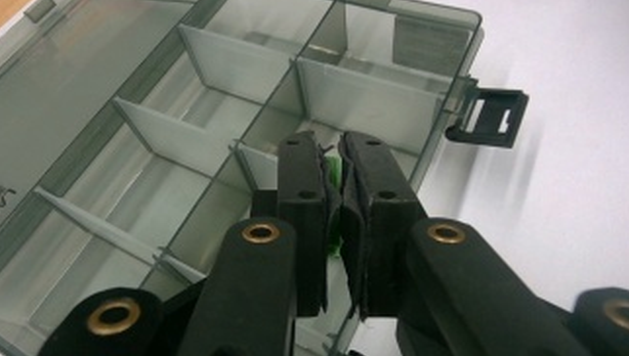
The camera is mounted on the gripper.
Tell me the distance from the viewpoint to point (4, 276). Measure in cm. Close to 18.5 centimeters.
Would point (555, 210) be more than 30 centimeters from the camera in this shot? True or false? false
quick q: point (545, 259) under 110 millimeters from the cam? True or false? false
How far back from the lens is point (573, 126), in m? I'd estimate 0.197 meters.
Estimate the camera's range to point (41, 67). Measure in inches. It's 10.2 inches away.
